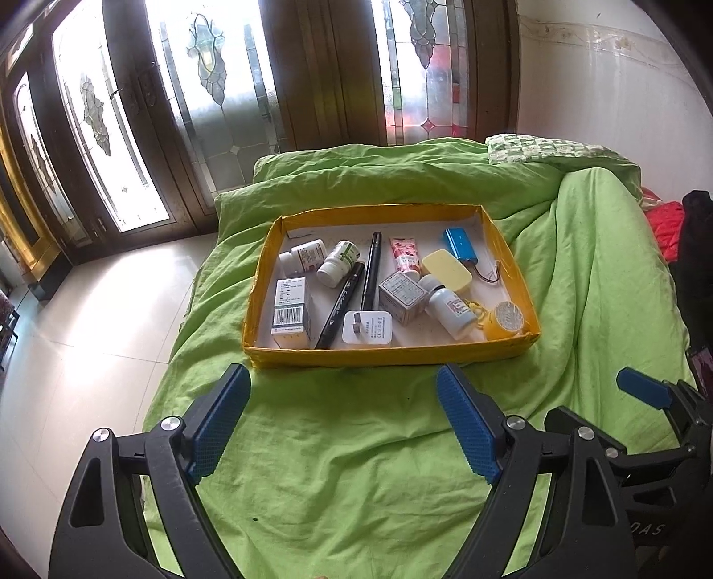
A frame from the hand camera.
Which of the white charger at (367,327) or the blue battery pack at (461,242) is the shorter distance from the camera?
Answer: Pretty sure it's the white charger.
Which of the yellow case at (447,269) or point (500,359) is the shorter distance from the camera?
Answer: Pretty sure it's point (500,359).
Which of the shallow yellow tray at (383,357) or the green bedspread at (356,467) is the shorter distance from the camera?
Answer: Pretty sure it's the green bedspread.
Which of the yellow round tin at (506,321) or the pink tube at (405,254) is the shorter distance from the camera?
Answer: Pretty sure it's the yellow round tin.
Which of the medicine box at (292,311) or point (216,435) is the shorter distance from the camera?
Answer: Pretty sure it's point (216,435).
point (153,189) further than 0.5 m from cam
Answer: yes
